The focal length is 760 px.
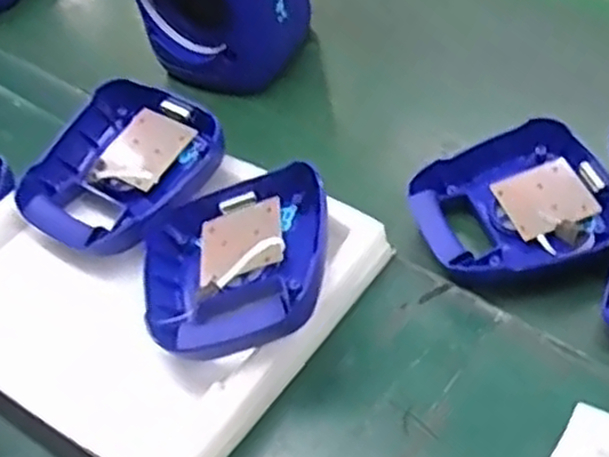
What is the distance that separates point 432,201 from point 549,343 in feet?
0.57

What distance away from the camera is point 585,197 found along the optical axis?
26.80 inches

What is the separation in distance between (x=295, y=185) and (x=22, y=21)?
70.7 centimetres

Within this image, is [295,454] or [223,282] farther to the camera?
[223,282]

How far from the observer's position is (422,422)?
573mm

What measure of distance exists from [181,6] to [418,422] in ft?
2.03

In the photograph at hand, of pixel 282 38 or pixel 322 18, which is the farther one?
pixel 322 18

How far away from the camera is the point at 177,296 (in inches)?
26.56

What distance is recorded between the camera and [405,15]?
4.112ft

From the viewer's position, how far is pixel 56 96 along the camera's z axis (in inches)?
48.90

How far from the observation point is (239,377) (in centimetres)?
58.2

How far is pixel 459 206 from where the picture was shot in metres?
0.73

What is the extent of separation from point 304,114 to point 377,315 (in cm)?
45.0

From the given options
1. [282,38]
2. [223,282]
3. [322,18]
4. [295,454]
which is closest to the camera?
[295,454]

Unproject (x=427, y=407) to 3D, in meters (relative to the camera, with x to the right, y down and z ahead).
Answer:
(0.096, 0.140, 0.581)

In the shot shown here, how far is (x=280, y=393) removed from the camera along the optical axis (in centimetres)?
61.7

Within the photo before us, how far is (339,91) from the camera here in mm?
1279

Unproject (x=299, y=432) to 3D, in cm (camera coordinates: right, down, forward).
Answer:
(-0.2, 15.8, 59.0)

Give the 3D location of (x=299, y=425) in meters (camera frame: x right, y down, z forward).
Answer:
(-0.002, 0.154, 0.595)

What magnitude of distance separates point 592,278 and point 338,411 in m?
0.24

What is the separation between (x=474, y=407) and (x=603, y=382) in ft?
0.34

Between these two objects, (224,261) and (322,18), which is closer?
(224,261)

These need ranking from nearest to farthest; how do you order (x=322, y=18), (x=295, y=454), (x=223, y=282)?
(x=295, y=454)
(x=223, y=282)
(x=322, y=18)
